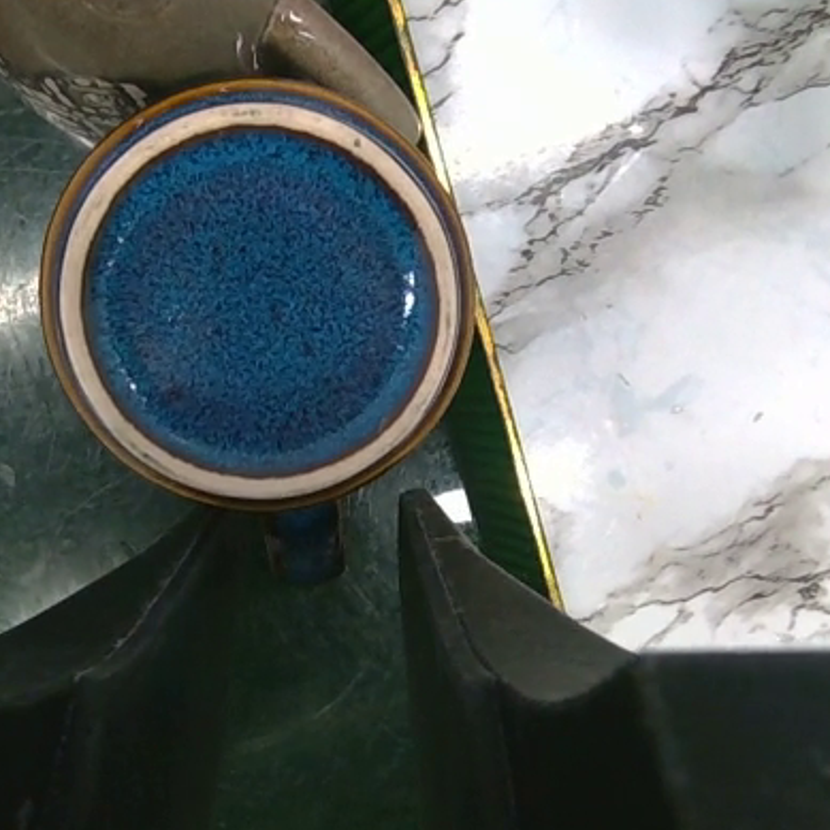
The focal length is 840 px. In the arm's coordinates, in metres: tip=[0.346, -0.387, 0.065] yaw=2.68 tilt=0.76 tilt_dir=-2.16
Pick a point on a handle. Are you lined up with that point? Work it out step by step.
Handle: pixel (304, 37)
Where the gripper would land, going straight down: (319, 510)
Gap right in the image ≈ -0.002 m
Gap up in the image ≈ 0.078 m
Image right, in the arm's axes = (cos(yaw), sin(yaw)) = (cos(2.68), sin(2.68)) = (-0.895, 0.445)
Image up, in the arm's axes = (-sin(yaw), cos(yaw)) = (-0.445, -0.895)
Move = gap right × image right + gap up × image up = -0.002 × (-0.895, 0.445) + 0.078 × (-0.445, -0.895) = (-0.033, -0.071) m
New position = tip + move = (0.346, -0.387) + (-0.033, -0.071) = (0.313, -0.458) m
Distance to move = √((-0.033)² + (-0.071)²) = 0.078 m
Lined up (within 0.02 m)? 0.078 ≥ 0.02, so no
